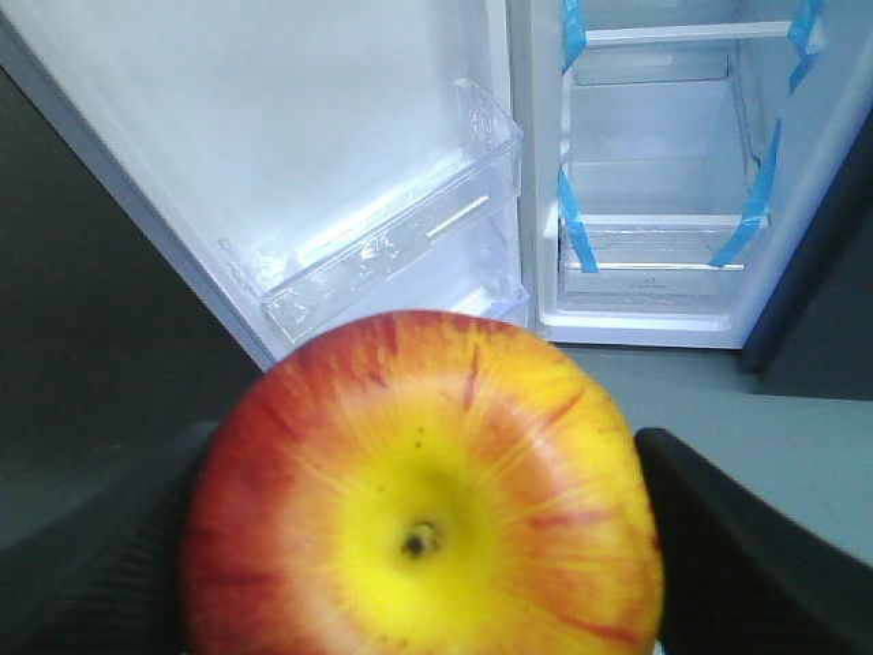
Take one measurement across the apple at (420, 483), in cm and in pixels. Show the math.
Actual span ≈ 6.2 cm
Endpoints: (197, 483), (643, 483)
Span in the image = 643 − 197 = 446 px
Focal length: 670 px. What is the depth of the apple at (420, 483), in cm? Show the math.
Distance = focal length × actual span ÷ span in the image = 670 × 6.2 ÷ 446 = 9.3 cm
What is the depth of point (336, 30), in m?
0.501
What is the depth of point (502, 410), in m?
0.092
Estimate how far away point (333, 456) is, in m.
0.090
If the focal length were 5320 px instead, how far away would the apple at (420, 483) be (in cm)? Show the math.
Distance = focal length × actual span ÷ span in the image = 5320 × 6.2 ÷ 446 = 74.0 cm
